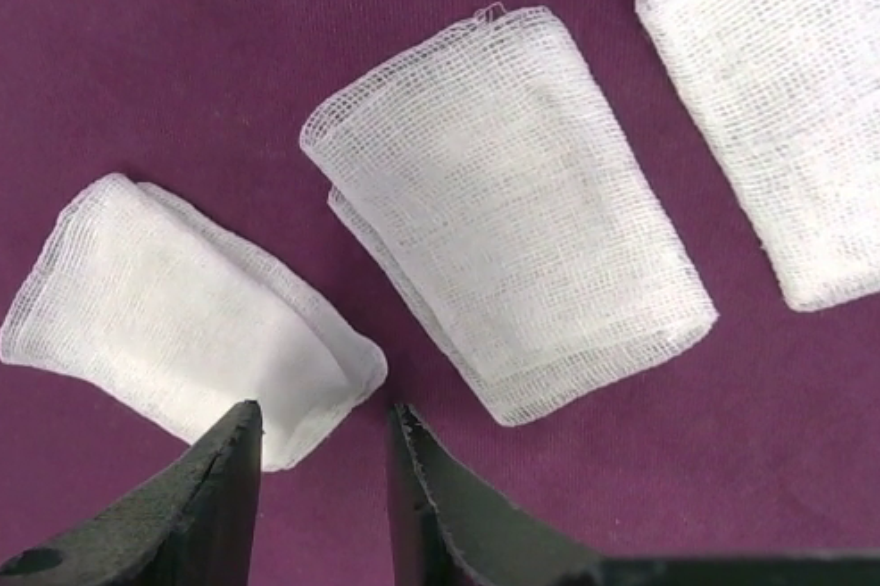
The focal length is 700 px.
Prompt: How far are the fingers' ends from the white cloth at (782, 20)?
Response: Around 10.6 cm, I'd say.

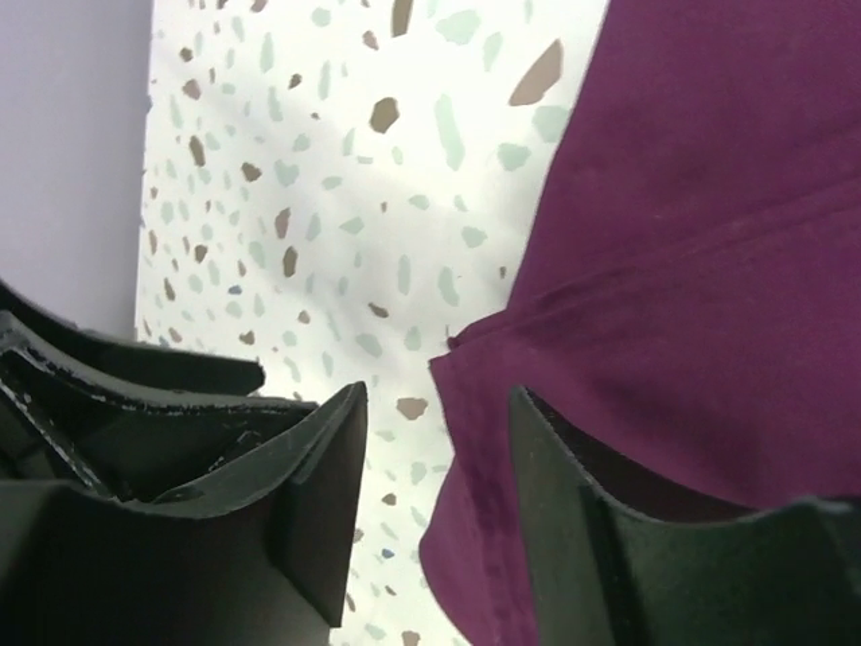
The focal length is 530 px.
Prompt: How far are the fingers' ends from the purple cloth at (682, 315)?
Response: Around 8.1 cm, I'd say.

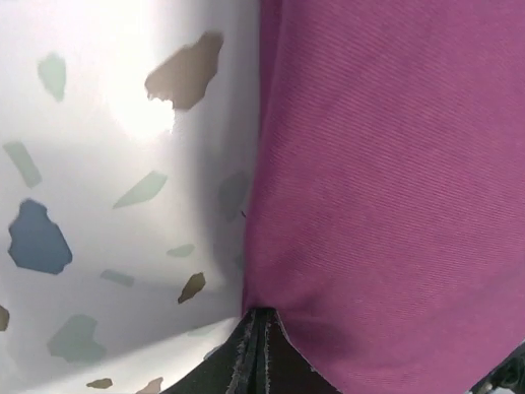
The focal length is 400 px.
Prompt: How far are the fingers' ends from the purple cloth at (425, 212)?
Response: Around 6.8 cm, I'd say.

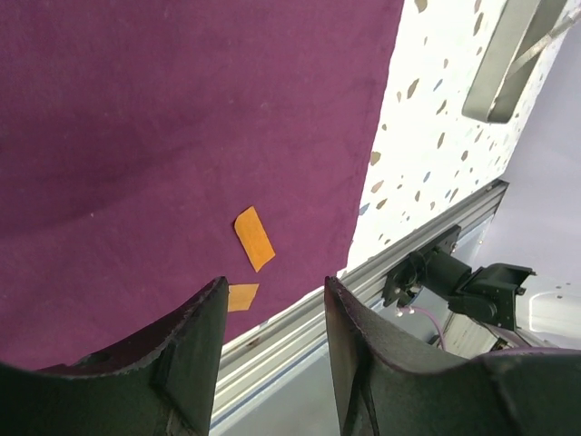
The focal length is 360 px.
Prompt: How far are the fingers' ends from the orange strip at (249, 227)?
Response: Around 10.7 cm, I'd say.

